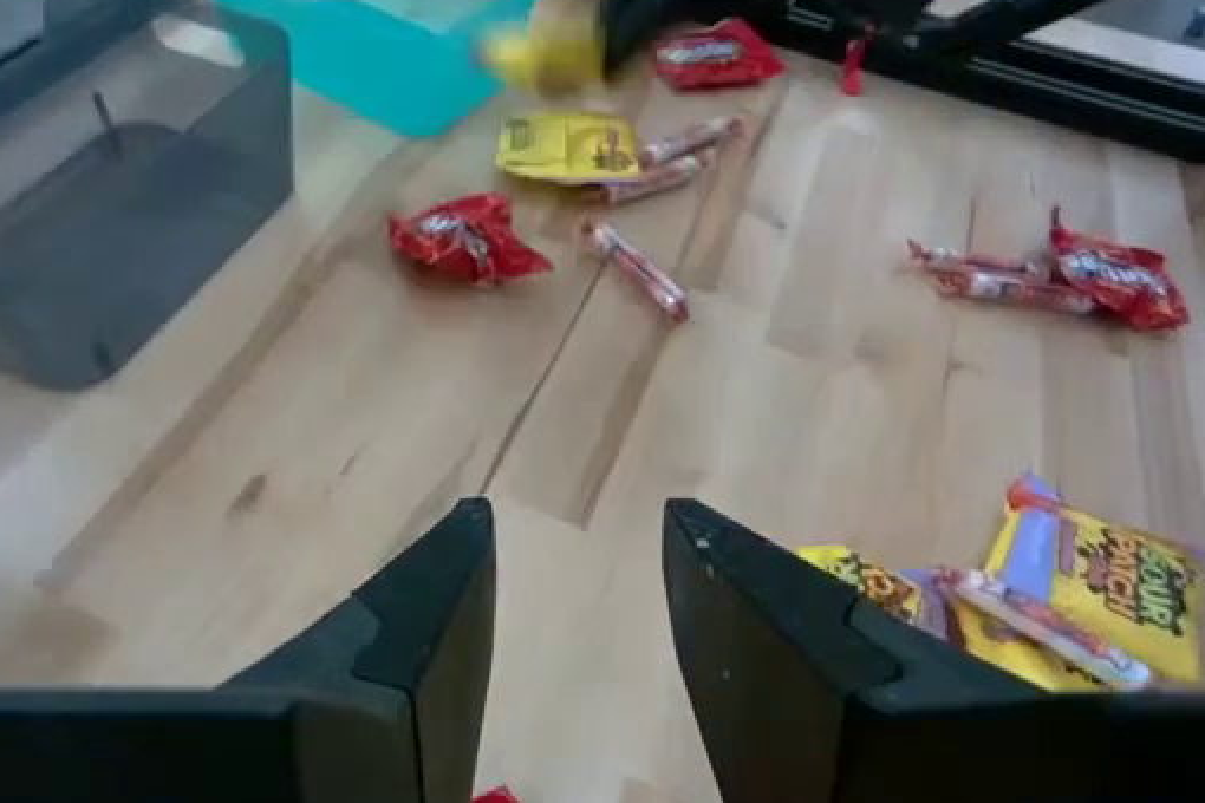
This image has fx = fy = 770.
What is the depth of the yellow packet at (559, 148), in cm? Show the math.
True size ~ 8.2 cm
Opposite edges: (497, 148), (636, 148)
Apparent size = 636 - 497 = 139 px
Distance = focal length * true size / apparent size = 770 * 8.2 / 139 = 45.4 cm
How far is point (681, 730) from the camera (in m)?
0.262
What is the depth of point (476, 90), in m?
0.469
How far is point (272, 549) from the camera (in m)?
0.291
